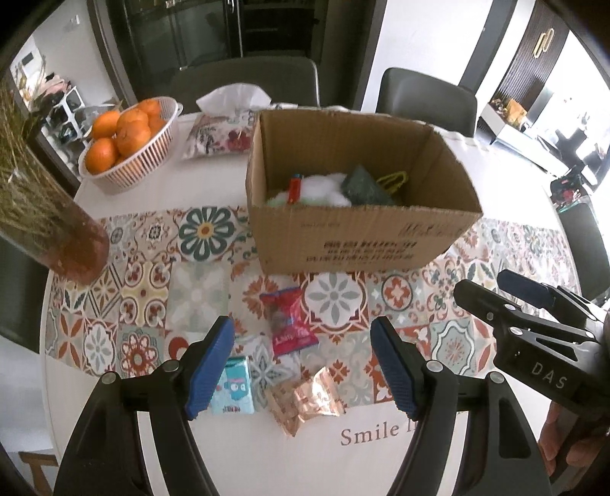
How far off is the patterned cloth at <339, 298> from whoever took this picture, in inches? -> 12 in.
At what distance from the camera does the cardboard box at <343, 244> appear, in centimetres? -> 23 cm.
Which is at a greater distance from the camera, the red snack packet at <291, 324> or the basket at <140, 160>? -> The basket.
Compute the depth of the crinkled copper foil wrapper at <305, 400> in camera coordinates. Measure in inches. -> 9 in.
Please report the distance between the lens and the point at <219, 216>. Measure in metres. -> 0.35 m.
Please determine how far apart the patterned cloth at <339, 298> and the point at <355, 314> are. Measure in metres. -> 0.03 m.
